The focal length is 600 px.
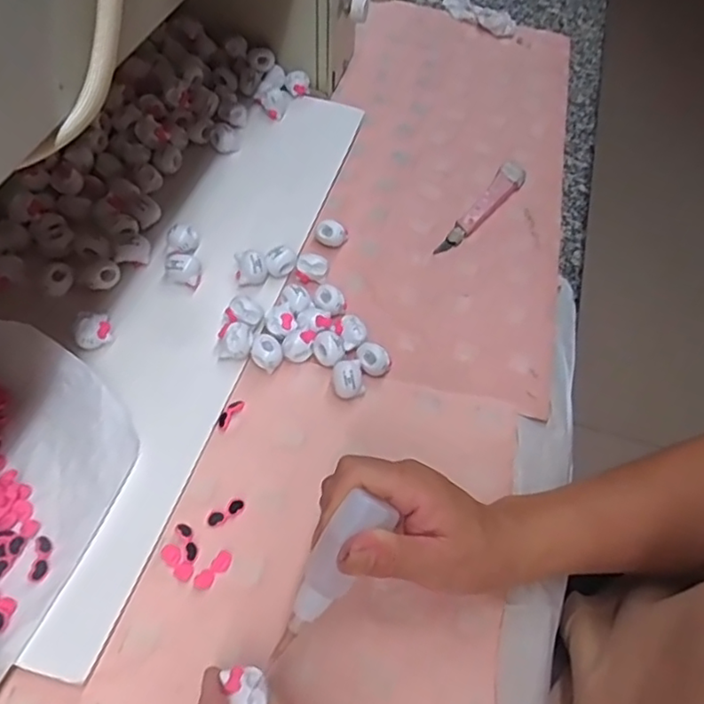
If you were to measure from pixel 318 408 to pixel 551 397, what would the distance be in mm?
173

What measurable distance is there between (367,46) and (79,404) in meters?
0.534

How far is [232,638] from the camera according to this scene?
354mm

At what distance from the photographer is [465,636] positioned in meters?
0.357

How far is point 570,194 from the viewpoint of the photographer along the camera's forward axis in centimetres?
57.3

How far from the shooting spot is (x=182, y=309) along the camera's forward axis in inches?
18.05

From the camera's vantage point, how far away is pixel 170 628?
0.354m

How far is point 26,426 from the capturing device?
0.396 metres

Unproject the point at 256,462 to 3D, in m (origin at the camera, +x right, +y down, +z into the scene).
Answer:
(-0.061, 0.072, 0.404)

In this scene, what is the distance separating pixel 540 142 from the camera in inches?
24.26

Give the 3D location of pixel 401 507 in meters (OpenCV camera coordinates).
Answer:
(0.027, 0.080, 0.312)

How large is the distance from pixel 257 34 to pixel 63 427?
422 millimetres

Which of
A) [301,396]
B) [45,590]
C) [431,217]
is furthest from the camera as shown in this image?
[431,217]

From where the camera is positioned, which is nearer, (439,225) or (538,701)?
(538,701)

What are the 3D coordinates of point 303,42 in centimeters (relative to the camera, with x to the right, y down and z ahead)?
(-4.7, -30.8, 58.8)

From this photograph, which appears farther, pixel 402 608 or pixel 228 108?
pixel 228 108

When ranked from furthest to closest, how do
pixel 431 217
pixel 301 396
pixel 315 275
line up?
pixel 431 217
pixel 315 275
pixel 301 396

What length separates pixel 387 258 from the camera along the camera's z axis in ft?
1.692

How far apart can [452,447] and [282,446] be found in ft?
0.381

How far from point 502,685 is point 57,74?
380 mm

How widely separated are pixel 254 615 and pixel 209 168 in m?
0.386

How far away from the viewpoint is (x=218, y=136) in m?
0.541
